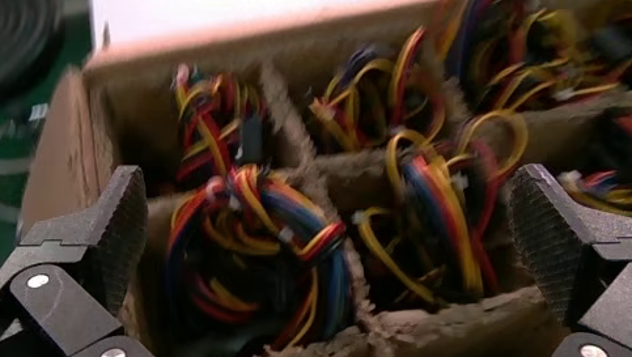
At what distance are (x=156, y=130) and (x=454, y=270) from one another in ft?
0.57

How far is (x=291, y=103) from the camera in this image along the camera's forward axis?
0.31m

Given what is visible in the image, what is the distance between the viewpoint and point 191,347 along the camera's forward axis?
10.99 inches

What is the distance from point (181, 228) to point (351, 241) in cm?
7.9

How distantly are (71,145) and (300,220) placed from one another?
4.17 inches

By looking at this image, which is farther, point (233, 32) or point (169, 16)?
point (169, 16)

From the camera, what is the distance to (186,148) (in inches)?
10.32

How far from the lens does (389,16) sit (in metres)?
0.32

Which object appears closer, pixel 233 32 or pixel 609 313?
pixel 609 313

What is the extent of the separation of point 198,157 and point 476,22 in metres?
0.17

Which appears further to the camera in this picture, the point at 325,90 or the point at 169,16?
the point at 169,16

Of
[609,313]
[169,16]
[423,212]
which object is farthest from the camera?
[169,16]

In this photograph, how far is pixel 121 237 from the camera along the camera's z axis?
0.408 feet

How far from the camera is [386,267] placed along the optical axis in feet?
0.85

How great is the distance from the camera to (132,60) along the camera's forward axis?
288 millimetres

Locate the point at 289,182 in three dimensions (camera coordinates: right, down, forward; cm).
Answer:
(-1.3, 0.2, 26.7)

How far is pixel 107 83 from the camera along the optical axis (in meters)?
0.29

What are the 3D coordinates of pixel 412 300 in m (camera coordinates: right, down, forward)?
(0.042, 0.054, 0.259)

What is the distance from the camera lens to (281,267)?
248mm

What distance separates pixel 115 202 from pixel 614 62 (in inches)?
11.54

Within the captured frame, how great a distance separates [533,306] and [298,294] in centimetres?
9.8

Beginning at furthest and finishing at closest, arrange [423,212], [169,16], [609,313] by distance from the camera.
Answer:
[169,16], [423,212], [609,313]

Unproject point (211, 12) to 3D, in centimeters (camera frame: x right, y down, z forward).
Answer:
(-12.8, -20.1, 67.8)
